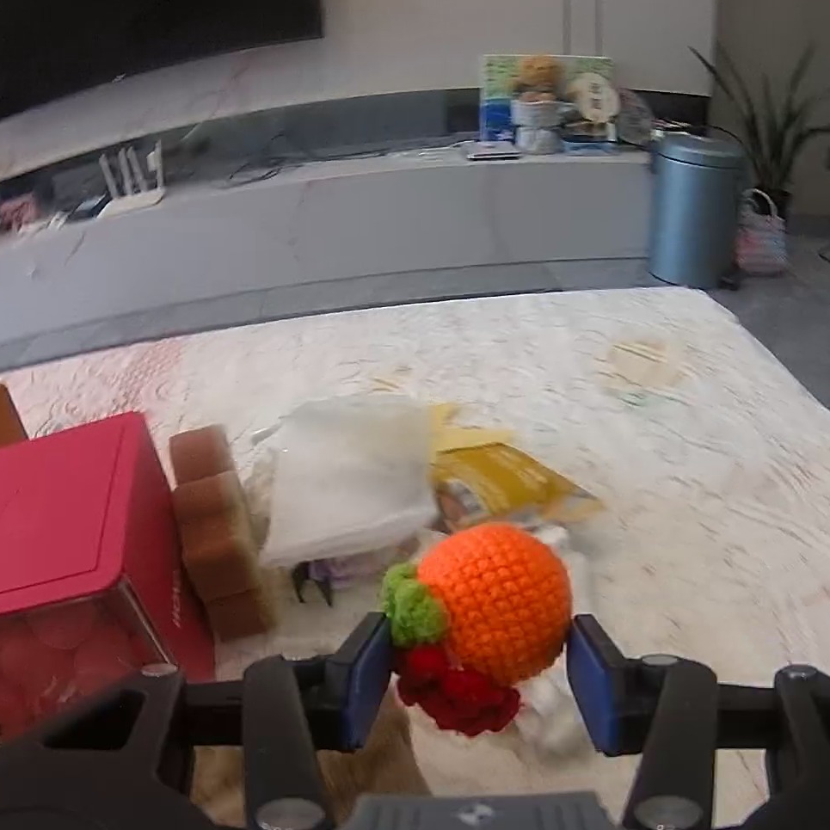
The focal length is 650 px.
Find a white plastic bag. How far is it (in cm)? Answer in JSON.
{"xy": [350, 488], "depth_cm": 30.1}
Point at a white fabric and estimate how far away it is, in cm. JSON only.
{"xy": [751, 543], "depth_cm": 34.7}
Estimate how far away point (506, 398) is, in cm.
46.4
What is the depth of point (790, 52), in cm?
156.7
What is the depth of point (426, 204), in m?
1.550
